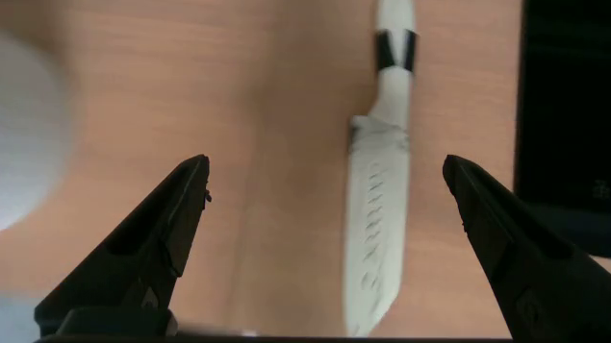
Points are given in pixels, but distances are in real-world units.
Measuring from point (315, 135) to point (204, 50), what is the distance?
0.437 feet

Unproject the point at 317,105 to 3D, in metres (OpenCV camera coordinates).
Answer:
(0.010, -0.059, 0.281)

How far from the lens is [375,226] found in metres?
0.246

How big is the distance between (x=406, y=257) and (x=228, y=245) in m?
0.143

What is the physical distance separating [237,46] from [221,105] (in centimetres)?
6.0

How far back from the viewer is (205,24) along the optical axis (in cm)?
30.1

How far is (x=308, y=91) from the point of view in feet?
0.930

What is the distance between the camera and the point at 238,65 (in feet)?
0.954

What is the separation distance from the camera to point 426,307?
0.246 meters

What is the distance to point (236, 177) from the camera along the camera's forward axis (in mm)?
269

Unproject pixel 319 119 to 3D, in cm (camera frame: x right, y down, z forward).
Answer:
(1.3, -4.5, 27.8)

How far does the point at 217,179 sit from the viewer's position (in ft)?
0.882

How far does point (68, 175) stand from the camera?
0.271 m

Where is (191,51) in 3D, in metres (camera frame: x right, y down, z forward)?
(-0.106, -0.112, 0.295)

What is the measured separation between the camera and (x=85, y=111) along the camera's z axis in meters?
0.284

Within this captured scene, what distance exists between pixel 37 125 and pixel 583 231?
1.543ft

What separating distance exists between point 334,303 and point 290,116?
158 millimetres

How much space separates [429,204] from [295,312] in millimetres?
138
